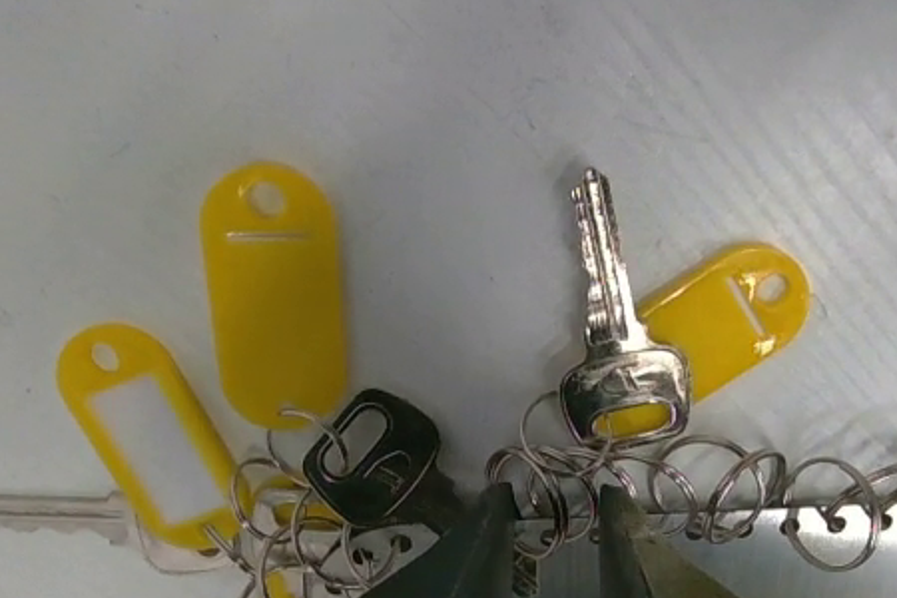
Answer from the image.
### If the yellow tag seen at <268, 226> slid into the silver key seen at <626, 371>, which way would the silver key seen at <626, 371> get knocked from the camera's view, left or right? Return JSON.
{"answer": "right"}

### If the yellow tag seen at <268, 226> slid into the silver key seen at <626, 371>, which way would the silver key seen at <626, 371> get knocked from the camera's view, right or left? Return JSON.
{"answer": "right"}

